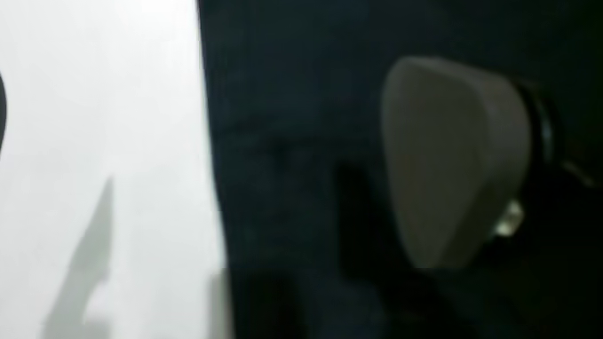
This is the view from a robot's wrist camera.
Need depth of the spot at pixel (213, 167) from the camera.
approximately 20.9 cm
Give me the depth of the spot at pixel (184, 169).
approximately 20.9 cm
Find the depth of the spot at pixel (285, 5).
approximately 21.7 cm
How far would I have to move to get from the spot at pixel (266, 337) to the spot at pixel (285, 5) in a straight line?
approximately 14.5 cm
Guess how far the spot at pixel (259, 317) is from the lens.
approximately 20.6 cm
